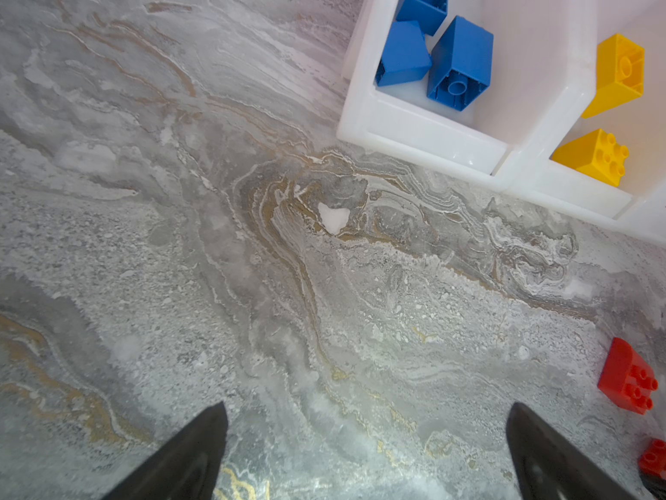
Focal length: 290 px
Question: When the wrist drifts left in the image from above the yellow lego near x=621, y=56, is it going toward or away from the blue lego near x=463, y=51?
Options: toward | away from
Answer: toward

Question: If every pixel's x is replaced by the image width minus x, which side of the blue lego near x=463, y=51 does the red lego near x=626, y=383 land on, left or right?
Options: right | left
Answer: left

